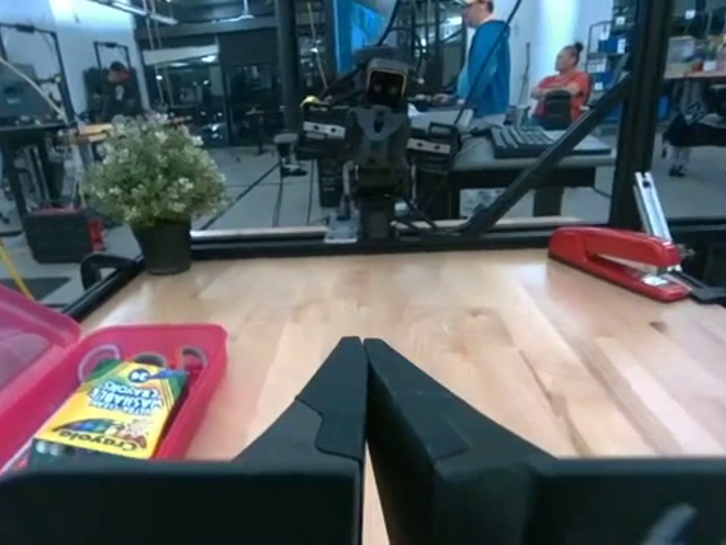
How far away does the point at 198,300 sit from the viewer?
60.7 cm

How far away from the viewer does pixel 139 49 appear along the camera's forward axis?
13.428ft

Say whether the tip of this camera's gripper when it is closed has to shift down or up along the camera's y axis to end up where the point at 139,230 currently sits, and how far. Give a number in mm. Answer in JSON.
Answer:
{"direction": "up", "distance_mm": 77}

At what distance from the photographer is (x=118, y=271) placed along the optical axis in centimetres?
67.1

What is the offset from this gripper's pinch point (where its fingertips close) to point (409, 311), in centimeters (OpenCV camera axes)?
(5.0, 2.4, 45.0)

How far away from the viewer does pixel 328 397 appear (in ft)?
0.249

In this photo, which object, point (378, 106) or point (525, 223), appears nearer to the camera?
point (378, 106)

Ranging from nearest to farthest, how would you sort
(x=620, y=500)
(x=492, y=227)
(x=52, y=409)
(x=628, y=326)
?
(x=620, y=500)
(x=52, y=409)
(x=628, y=326)
(x=492, y=227)

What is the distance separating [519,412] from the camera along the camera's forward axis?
384 mm

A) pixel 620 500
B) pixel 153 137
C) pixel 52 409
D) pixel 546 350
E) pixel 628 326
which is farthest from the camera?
pixel 153 137

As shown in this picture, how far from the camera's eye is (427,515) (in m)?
0.063

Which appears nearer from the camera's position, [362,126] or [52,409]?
[52,409]

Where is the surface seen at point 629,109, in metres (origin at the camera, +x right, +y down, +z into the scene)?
(0.357, -0.219, 0.690)

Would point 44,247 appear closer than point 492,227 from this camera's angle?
No

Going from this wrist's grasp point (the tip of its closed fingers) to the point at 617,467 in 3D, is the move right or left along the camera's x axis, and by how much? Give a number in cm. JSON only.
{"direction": "right", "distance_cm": 1.8}

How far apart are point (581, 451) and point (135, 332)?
388mm

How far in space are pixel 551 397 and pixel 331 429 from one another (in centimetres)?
37.7

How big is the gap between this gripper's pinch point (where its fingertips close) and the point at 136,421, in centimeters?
27.4

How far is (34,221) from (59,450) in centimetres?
374.2

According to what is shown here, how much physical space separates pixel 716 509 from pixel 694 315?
0.579 metres

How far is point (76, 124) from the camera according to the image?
3650mm

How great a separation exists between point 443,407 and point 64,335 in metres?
0.477

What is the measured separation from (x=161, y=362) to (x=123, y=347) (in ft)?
0.178

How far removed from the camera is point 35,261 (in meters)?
3.362

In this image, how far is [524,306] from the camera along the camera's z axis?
563mm

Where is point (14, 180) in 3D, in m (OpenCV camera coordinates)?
(-2.658, -0.699, 3.490)

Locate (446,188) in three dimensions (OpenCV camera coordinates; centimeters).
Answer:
(18.3, -18.6, 110.9)
